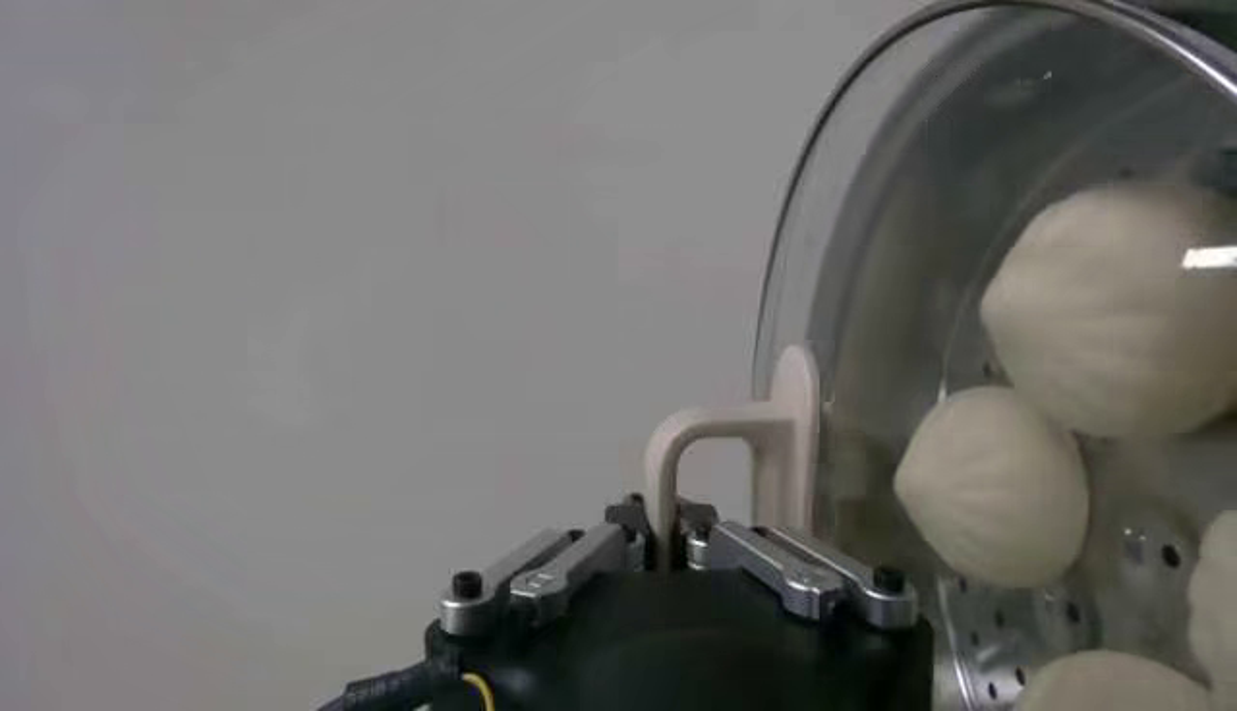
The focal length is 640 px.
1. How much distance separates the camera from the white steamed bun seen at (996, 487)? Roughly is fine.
23 centimeters.
